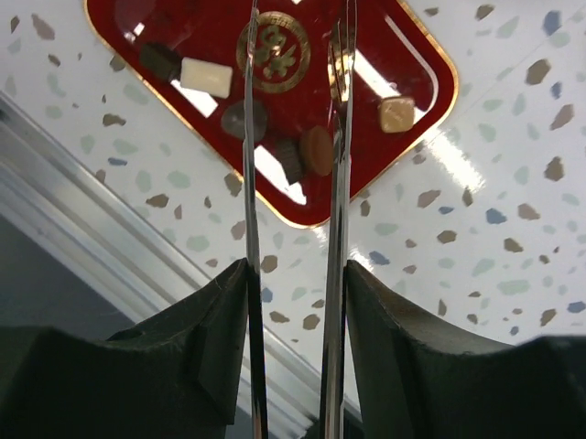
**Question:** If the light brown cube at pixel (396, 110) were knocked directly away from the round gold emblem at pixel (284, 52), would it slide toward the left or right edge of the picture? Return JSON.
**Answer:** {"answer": "right"}

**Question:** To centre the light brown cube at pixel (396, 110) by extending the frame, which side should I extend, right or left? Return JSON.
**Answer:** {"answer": "right"}

